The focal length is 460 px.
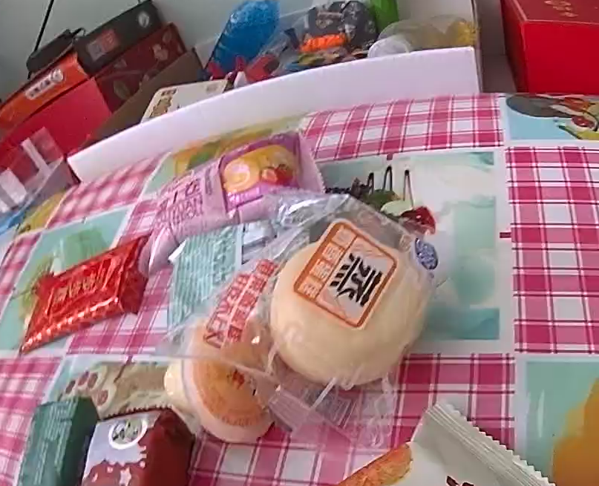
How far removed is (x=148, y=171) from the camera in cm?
35.5

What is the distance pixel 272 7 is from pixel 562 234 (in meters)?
0.500

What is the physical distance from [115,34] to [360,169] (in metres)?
0.508

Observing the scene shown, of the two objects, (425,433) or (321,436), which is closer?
(425,433)

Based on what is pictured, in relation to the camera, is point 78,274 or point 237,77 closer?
point 78,274

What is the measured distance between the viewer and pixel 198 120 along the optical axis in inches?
15.27

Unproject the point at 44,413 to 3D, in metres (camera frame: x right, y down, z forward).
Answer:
(-0.126, 0.069, 0.184)

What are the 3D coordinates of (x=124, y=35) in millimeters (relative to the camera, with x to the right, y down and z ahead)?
(-260, -313, 583)

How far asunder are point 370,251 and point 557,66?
28.1 centimetres

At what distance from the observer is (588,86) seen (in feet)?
1.000

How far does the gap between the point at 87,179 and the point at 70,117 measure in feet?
0.547

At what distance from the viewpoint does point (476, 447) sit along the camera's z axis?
112 millimetres

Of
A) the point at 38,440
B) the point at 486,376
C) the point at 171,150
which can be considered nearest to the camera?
the point at 486,376

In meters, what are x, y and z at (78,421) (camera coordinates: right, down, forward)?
(-0.101, 0.069, 0.174)

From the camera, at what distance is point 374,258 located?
0.151 metres

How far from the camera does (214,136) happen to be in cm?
35.6

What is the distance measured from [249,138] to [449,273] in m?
0.191

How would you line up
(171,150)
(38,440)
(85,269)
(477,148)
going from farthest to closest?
(171,150)
(85,269)
(477,148)
(38,440)

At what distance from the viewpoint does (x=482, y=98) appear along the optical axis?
0.884ft

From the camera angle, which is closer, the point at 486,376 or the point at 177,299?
the point at 486,376

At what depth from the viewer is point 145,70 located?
605 mm

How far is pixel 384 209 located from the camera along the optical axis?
228 mm

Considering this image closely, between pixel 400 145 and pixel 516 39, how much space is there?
0.207 m
